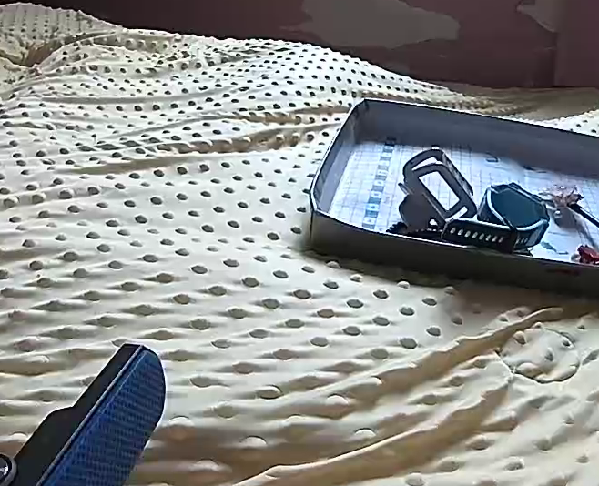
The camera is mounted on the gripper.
Of the two, the tray at (519, 278) and pixel (543, 402), the one nearest the camera is pixel (543, 402).
The distance from the camera to pixel (84, 362) is 9.8 inches.
The estimated depth of pixel (269, 80) from the camera is 26.2 inches.
